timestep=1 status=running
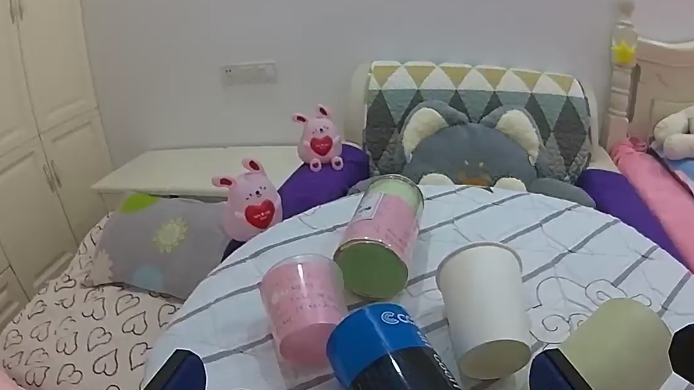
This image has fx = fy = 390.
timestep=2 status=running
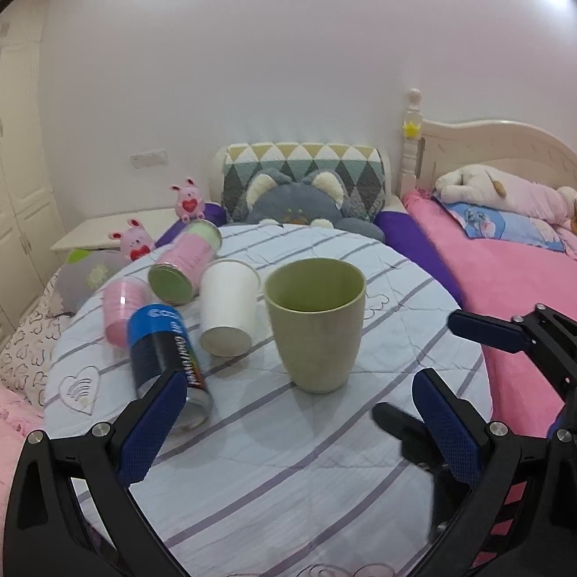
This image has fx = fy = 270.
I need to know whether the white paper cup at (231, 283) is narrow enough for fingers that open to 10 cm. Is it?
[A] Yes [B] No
A
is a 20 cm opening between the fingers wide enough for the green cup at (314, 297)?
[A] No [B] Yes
B
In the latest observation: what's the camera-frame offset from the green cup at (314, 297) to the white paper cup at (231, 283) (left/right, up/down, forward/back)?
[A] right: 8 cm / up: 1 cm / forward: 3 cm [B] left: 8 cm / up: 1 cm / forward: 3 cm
B
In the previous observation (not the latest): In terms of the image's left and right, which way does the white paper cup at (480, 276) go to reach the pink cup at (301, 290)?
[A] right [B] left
B
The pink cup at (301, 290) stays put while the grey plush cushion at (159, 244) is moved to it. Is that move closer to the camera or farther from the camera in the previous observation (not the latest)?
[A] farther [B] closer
B
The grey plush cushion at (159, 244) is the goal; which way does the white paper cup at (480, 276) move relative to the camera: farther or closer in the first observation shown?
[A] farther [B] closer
A
